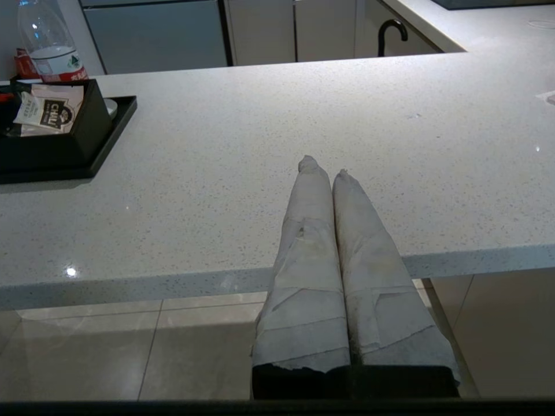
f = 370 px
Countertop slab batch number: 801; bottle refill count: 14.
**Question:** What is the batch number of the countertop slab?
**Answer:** The countertop slab's batch number is 801.

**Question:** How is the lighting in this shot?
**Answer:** The lighting is fairly dim, with a few small bright reflections on the countertop.

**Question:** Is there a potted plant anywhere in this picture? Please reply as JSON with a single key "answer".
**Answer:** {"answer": "no"}

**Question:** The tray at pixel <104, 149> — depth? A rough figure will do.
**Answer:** 541 mm

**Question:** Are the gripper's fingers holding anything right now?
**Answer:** No, the wrapped fingers are nearly closed together and don't appear to be holding anything.

